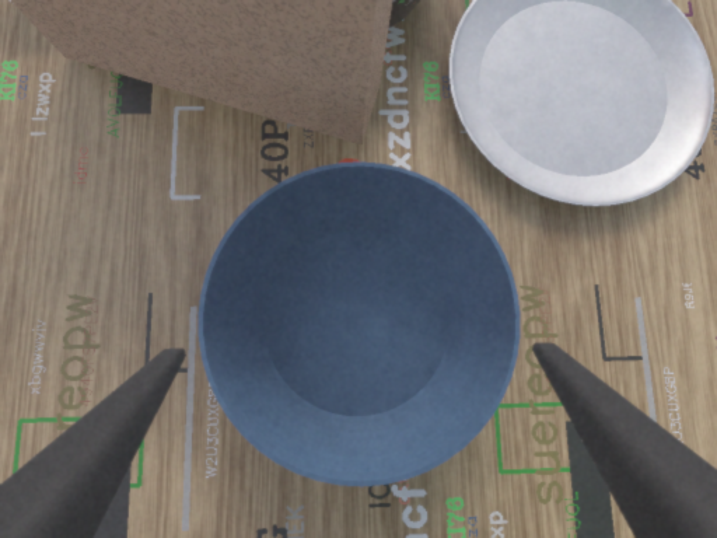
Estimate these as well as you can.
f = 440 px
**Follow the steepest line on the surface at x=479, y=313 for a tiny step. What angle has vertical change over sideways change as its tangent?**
65°

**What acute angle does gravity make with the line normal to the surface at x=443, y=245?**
61°

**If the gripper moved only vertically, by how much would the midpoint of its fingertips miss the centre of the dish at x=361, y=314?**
1.3 cm

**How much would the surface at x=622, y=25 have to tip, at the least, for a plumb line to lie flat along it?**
88°

